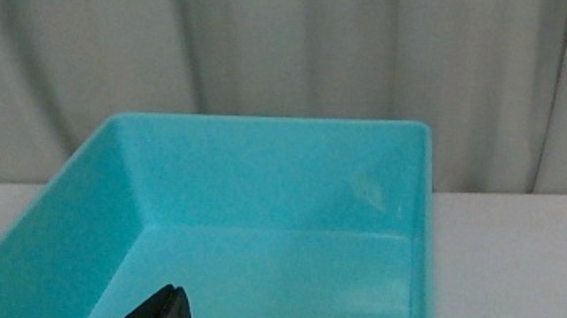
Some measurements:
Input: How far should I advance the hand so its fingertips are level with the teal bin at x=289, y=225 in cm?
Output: 34.3
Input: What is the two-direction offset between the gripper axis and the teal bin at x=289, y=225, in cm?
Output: 8.1 left; 23.8 down
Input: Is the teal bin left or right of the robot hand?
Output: left
